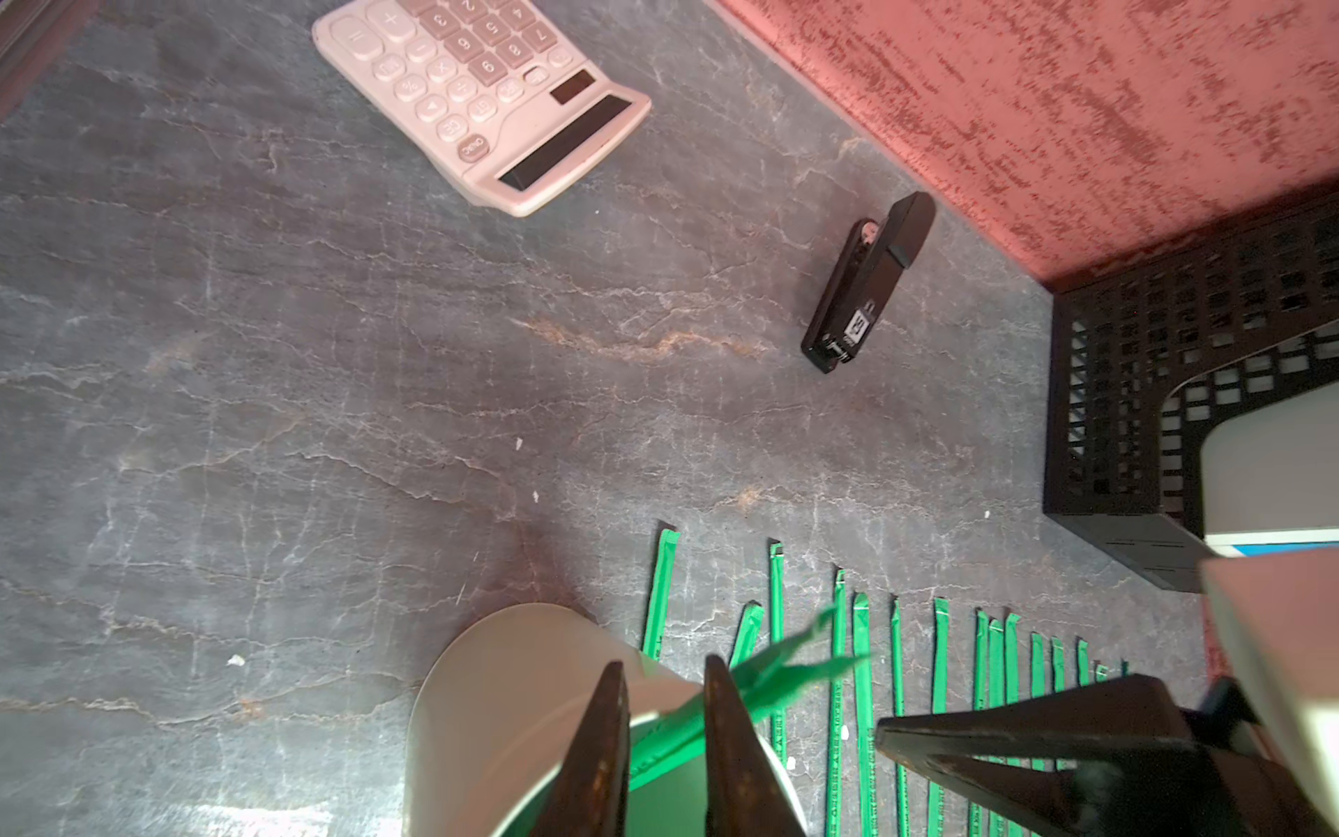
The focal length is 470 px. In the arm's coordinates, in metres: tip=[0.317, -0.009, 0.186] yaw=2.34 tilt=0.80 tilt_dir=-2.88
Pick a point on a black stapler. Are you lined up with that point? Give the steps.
Black stapler: pixel (881, 251)
Going straight down, the gripper lands at: (516, 584)
Error right in the picture ≈ 0.248 m
Error up in the picture ≈ 0.218 m
Picture right, in the arm's axes = (cos(yaw), sin(yaw)) = (cos(2.34), sin(2.34)) = (-0.696, 0.718)
Picture up, in the arm's axes = (-sin(yaw), cos(yaw)) = (-0.718, -0.696)
Move = error right · picture right + error up · picture up = 0.248 · (-0.696, 0.718) + 0.218 · (-0.718, -0.696) = (-0.329, 0.026) m
New position = tip + move = (0.317, -0.009) + (-0.329, 0.026) = (-0.012, 0.017) m
Distance to move = √((-0.329)² + 0.026²) = 0.330 m
Lined up (within 0.02 m)? 0.330 ≥ 0.02, so no
